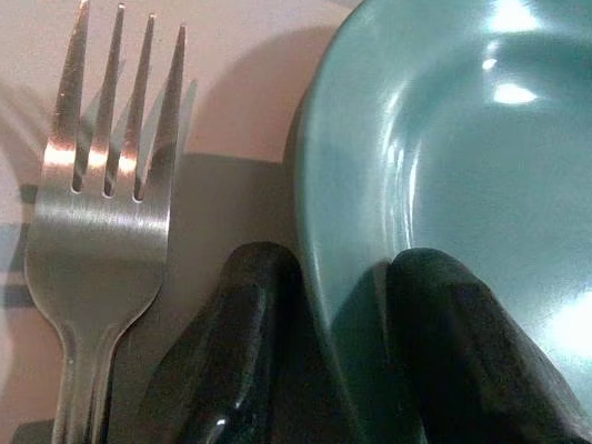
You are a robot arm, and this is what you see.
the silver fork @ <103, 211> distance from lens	9.3cm
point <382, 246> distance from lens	9.7cm
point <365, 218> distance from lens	9.6cm
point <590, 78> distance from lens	14.9cm
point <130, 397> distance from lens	8.6cm
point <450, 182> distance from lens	12.0cm
